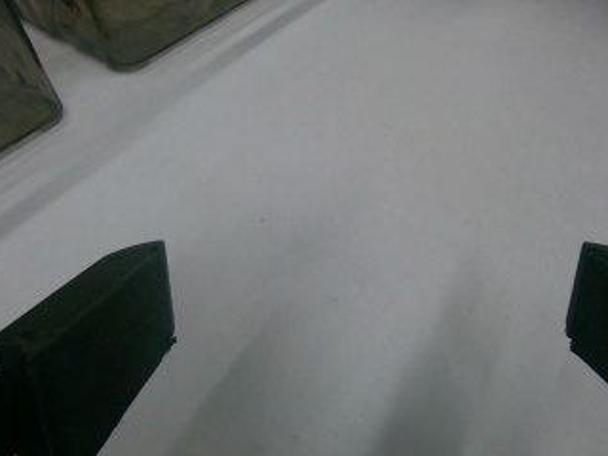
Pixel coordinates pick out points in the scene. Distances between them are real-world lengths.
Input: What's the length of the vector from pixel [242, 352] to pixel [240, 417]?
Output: 0.018 metres
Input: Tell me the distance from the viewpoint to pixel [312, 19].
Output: 0.235 metres
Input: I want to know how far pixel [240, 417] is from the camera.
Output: 0.110 metres
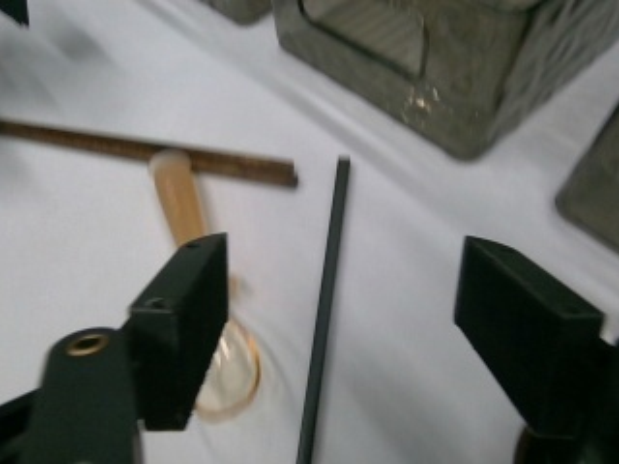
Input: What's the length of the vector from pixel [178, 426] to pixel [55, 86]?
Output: 0.279 metres
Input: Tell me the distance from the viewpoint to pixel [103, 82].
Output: 0.268 metres
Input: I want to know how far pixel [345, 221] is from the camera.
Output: 0.191 metres
